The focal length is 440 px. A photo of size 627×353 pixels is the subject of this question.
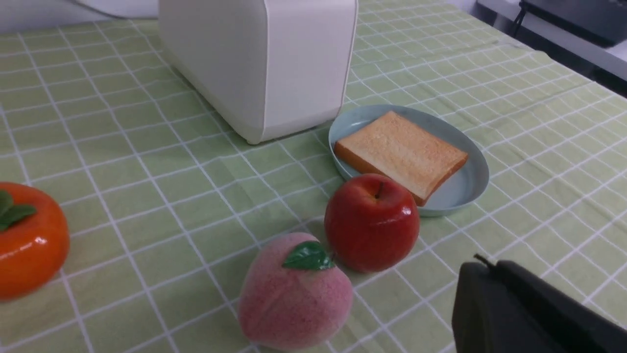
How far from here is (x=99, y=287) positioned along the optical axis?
343 millimetres

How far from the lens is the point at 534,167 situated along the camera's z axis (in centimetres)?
56.0

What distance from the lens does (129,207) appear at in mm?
405

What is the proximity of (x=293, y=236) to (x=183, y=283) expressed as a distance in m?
0.107

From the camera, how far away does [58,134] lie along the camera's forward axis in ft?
1.512

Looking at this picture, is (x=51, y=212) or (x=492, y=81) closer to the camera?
(x=51, y=212)

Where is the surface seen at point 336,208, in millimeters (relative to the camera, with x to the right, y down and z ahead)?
(17, 22, 365)

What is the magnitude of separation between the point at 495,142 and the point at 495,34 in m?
0.402

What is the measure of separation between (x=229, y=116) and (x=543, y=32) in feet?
3.024

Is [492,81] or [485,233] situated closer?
[485,233]

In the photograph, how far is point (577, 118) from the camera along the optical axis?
2.228ft

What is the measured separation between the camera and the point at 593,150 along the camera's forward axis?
0.615 m

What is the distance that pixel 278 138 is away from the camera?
51.7cm

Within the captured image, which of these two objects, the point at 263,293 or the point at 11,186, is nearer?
the point at 263,293

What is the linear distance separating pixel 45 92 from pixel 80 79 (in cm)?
4.6

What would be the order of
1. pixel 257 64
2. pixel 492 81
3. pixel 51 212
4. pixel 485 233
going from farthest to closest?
pixel 492 81 → pixel 485 233 → pixel 257 64 → pixel 51 212

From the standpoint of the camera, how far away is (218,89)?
19.10 inches

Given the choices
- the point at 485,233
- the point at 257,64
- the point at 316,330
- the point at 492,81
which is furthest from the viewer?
the point at 492,81

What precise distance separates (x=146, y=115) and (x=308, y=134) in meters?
0.187

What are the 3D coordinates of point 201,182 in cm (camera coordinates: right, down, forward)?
(-11.5, 0.0, 44.5)

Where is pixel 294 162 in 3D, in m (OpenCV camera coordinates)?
(-0.024, -0.023, 0.492)

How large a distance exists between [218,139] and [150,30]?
0.278m

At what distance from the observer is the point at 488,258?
43.3 cm
